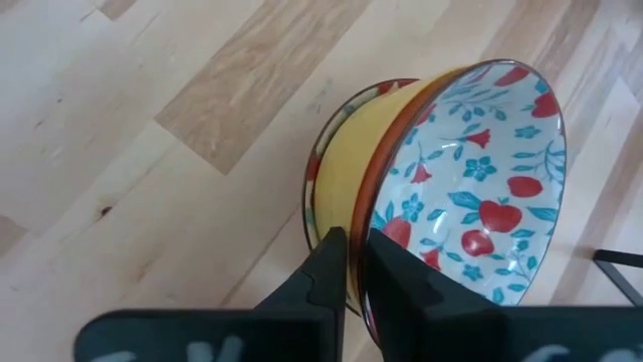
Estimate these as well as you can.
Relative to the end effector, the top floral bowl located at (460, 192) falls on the right.
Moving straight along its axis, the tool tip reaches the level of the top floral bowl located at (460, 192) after 6 cm.
